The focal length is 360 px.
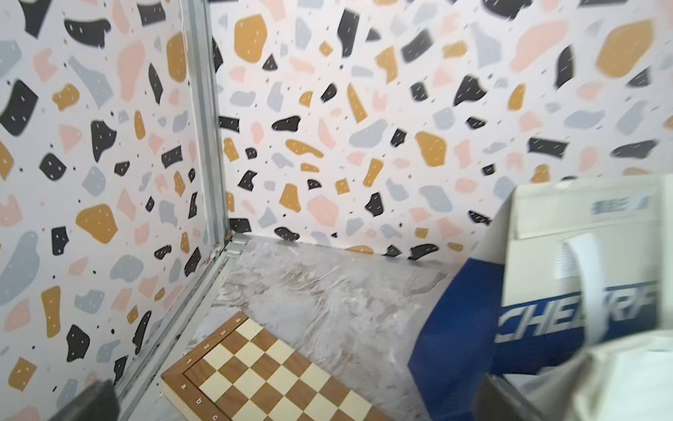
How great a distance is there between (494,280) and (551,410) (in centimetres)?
13.7

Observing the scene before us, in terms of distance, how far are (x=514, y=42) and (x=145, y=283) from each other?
0.592 metres

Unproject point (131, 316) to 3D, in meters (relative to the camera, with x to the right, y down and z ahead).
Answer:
(-0.281, 0.135, 0.471)

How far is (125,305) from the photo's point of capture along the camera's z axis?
0.459 metres

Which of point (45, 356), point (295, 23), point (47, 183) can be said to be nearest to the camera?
point (47, 183)

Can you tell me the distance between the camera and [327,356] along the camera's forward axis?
1.453ft

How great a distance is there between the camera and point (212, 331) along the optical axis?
461 mm

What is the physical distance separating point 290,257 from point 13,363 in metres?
0.366

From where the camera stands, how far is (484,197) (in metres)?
0.603

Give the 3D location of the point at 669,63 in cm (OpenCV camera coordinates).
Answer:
(40.7, -17.3, 48.8)

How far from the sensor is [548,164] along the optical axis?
56.4 centimetres

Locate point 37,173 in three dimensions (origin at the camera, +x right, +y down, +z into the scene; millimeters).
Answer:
(-286, -33, 315)

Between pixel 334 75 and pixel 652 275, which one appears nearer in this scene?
pixel 652 275

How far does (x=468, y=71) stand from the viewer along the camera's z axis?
518mm

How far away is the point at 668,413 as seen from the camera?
5.89 inches

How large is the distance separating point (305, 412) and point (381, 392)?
0.321ft

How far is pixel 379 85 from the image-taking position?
54.0 centimetres

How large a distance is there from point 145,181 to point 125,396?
24.5cm

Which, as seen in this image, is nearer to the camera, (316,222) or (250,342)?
(250,342)

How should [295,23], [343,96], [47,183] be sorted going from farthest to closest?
1. [343,96]
2. [295,23]
3. [47,183]

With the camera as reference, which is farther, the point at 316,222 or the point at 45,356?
the point at 316,222

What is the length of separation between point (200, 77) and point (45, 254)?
322mm

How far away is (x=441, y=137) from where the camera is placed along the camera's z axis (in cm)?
56.6
